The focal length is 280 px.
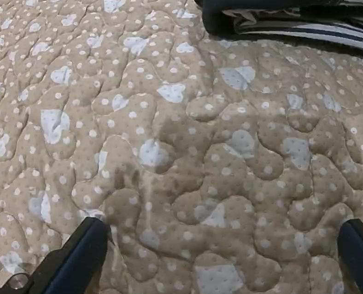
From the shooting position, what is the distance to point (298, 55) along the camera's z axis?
0.468ft

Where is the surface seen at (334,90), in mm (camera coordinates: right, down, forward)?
(81, -31, 133)

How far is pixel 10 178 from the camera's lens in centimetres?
11.4

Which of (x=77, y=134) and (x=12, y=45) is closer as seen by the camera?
(x=77, y=134)

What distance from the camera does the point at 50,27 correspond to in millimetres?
163

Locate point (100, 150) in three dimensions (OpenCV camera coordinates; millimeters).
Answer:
(-35, 2, 120)

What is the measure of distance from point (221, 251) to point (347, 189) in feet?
0.203

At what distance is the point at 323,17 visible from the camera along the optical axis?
12.9 centimetres

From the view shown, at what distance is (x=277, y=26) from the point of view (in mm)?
135

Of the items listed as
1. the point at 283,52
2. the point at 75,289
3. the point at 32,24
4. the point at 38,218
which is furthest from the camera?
the point at 32,24

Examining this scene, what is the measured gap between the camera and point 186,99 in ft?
0.426

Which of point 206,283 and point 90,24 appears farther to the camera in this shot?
point 90,24

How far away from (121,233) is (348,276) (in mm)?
93

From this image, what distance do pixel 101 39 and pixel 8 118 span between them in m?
0.069

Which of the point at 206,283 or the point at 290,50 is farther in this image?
the point at 290,50

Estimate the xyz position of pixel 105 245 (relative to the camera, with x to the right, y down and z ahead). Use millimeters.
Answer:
(-30, 38, 102)

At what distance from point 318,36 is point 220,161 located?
90 mm

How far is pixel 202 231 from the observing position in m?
0.104

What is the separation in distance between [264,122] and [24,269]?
125 mm

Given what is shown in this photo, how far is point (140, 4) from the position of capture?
0.166 meters

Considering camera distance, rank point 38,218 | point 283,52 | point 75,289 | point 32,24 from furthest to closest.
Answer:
point 32,24, point 283,52, point 38,218, point 75,289

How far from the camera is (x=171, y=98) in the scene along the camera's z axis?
0.130 meters

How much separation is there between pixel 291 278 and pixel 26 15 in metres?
0.234
